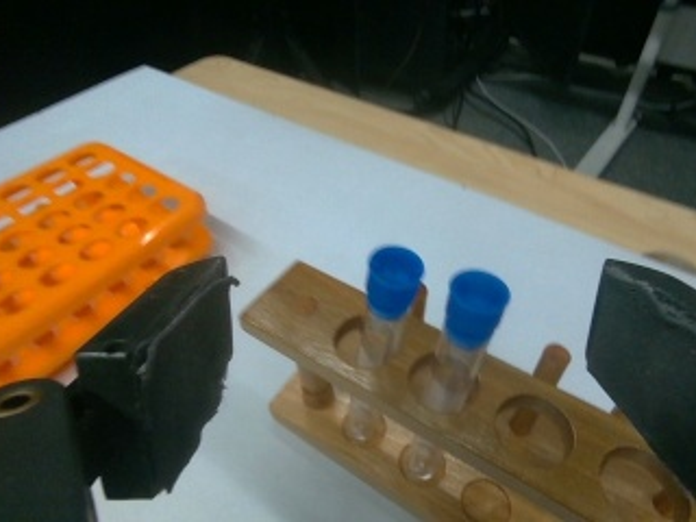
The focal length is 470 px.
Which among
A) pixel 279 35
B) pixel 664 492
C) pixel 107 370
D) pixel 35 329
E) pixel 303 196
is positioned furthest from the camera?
pixel 279 35

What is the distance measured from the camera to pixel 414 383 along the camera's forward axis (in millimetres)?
155

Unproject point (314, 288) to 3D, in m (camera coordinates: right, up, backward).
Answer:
(-0.013, -0.010, -0.182)

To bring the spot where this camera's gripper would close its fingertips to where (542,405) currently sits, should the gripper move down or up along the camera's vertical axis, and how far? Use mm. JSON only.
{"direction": "down", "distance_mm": 39}

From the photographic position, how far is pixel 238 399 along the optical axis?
9.63 inches

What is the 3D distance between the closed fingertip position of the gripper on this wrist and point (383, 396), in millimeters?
53

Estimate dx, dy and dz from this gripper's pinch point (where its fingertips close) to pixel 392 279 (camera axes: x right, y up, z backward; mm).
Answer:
(0, 1, -20)

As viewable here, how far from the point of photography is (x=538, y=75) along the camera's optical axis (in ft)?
6.072

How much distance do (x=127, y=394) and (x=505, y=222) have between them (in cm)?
30.3

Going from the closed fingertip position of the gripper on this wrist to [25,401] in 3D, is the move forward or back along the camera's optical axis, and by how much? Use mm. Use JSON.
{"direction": "back", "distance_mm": 50}

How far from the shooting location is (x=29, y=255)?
25.9 centimetres

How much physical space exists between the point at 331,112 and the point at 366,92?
114.6 cm

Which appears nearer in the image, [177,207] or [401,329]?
[401,329]

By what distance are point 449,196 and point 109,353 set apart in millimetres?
314

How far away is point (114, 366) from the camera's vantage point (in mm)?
62

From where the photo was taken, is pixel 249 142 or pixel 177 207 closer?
pixel 177 207

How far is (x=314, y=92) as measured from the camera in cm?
52.1

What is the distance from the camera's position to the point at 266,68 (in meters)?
1.500

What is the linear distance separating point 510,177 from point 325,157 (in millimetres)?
158

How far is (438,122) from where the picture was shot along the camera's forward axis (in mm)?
1641

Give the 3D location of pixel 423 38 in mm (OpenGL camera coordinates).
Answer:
(229, 677, -1422)

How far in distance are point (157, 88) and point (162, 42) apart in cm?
99.2

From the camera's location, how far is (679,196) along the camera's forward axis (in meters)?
1.304

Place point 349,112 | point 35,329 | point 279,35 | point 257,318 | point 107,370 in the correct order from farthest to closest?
point 279,35 > point 349,112 > point 35,329 > point 257,318 > point 107,370

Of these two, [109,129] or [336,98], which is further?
[336,98]

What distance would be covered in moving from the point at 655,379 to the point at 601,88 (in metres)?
2.029

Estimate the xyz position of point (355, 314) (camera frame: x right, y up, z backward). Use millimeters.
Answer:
(3, -19, -172)
